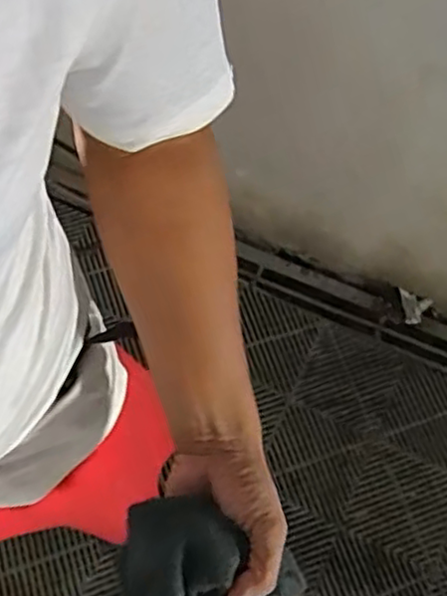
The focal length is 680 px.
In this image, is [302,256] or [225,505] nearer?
[225,505]

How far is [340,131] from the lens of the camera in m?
1.07

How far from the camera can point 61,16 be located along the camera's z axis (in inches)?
9.78

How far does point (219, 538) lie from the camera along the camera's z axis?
463 mm

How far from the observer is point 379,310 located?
1538 millimetres

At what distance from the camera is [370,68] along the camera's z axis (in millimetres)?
1007

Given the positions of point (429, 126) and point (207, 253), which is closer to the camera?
point (207, 253)

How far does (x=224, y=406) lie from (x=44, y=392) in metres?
0.13

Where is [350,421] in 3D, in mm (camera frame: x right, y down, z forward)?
(274, 264, 1446)

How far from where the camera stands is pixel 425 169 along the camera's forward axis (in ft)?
3.31

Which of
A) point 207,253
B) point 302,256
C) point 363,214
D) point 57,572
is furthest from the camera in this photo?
point 302,256

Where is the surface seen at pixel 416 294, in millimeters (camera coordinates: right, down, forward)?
(436, -9, 1509)

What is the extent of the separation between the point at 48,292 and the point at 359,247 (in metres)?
1.20

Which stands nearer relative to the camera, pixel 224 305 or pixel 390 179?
pixel 224 305

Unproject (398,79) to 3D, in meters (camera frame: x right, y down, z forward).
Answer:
(0.269, -0.335, 1.026)

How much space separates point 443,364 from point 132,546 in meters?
1.15

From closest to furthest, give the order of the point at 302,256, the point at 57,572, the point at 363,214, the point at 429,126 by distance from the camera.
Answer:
the point at 429,126
the point at 363,214
the point at 57,572
the point at 302,256

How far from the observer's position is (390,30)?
1.01 m

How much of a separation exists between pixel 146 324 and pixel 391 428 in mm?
1051

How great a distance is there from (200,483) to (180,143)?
9.48 inches

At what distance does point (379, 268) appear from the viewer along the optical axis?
59.77 inches

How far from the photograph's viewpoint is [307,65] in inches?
42.07

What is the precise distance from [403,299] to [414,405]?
0.24 m
